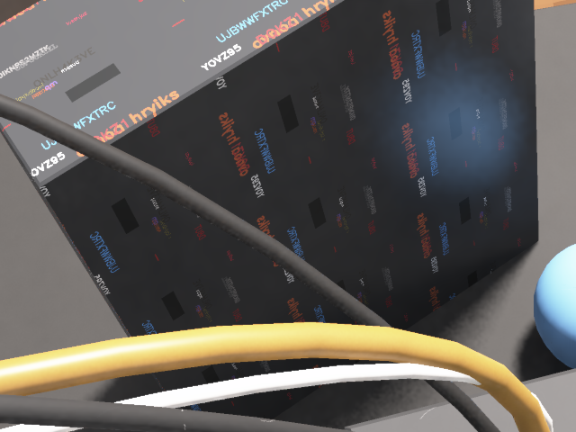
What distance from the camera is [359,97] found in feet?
1.290

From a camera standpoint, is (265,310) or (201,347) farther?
(265,310)

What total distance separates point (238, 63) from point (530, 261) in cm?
22.0

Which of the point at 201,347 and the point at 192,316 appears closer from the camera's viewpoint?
the point at 201,347

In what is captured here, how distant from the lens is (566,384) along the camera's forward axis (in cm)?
40.9

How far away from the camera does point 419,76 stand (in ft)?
1.323

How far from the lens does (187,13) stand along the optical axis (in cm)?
36.3

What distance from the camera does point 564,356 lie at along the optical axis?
478mm

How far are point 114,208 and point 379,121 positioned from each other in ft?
0.302

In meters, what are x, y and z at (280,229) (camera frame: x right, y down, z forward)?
(-0.002, 0.004, 0.420)

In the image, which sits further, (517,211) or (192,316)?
(517,211)

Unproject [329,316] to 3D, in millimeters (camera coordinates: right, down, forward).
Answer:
(15, 37, 480)

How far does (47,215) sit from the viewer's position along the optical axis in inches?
23.01

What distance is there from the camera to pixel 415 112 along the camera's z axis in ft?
1.364

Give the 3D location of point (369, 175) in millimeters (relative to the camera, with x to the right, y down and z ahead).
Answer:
(27, -13, 427)

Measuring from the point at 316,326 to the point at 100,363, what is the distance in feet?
0.171

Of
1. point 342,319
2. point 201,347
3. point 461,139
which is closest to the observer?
point 201,347

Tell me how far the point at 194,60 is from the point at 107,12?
0.109 ft

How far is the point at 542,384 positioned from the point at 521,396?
0.215 ft

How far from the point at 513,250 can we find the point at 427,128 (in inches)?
4.66

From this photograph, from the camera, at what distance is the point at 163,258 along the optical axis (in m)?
0.395

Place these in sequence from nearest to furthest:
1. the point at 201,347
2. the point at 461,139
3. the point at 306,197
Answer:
1. the point at 201,347
2. the point at 306,197
3. the point at 461,139

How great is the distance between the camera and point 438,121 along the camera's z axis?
1.402ft
